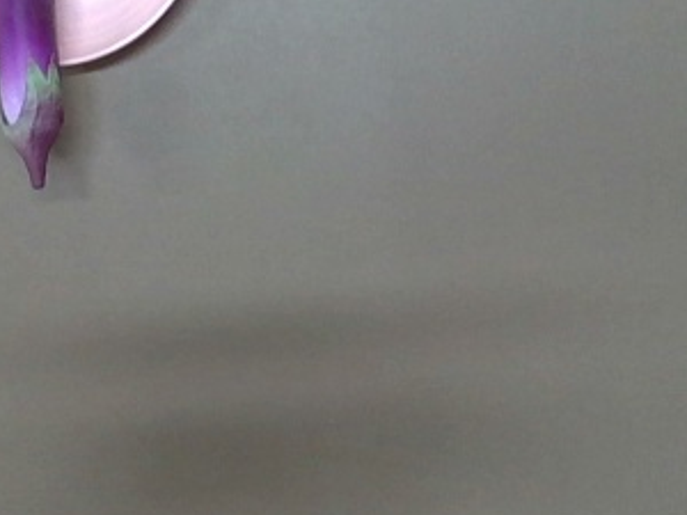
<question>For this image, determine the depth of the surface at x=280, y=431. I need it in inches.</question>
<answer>23.6 in</answer>
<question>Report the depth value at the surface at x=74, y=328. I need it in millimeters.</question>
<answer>578 mm</answer>
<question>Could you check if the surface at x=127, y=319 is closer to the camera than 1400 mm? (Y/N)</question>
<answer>Y</answer>
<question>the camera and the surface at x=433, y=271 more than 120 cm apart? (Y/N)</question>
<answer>N</answer>
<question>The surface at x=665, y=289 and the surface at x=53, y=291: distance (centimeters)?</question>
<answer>40.1 cm</answer>
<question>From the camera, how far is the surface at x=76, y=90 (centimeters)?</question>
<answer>55.4 cm</answer>
